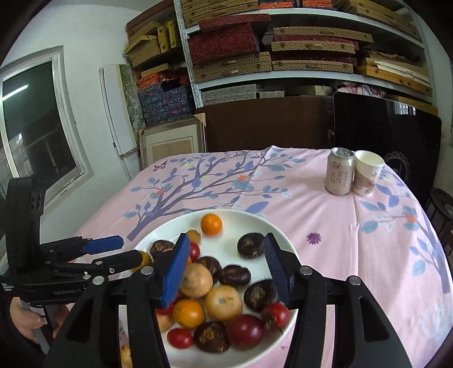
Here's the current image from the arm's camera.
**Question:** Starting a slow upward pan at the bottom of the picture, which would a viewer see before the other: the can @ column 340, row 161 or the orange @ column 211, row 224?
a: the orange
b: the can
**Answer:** a

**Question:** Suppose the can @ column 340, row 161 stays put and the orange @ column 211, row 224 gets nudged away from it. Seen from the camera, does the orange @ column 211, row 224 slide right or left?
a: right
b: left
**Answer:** b

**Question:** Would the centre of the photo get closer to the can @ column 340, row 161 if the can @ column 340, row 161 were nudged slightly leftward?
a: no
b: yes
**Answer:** b

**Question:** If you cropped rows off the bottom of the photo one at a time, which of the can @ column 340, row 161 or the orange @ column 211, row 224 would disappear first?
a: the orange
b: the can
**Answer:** a

